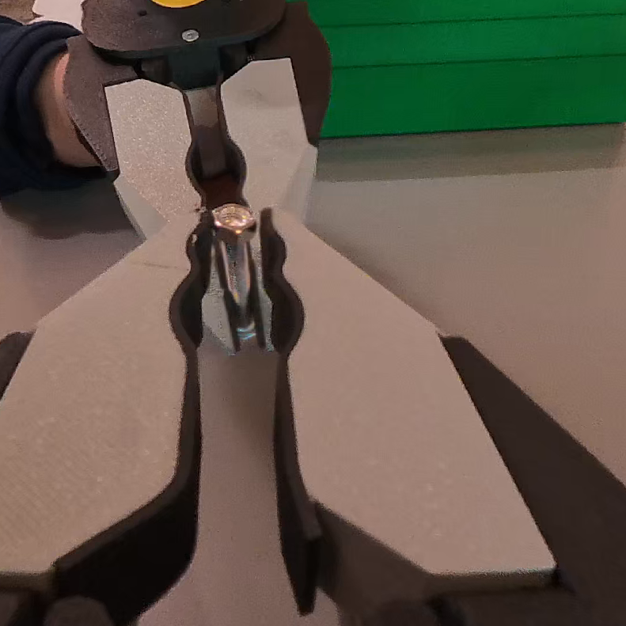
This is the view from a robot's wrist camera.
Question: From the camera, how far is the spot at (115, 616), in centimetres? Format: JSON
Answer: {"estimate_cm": 7.2}

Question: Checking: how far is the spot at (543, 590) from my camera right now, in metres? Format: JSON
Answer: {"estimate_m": 0.068}

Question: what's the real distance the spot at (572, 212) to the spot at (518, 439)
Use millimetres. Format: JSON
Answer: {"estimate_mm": 319}

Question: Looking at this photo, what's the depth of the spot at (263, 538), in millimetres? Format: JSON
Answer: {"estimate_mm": 224}

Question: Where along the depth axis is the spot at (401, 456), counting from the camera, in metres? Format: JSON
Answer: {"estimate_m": 0.079}

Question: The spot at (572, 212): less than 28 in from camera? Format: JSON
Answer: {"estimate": true}

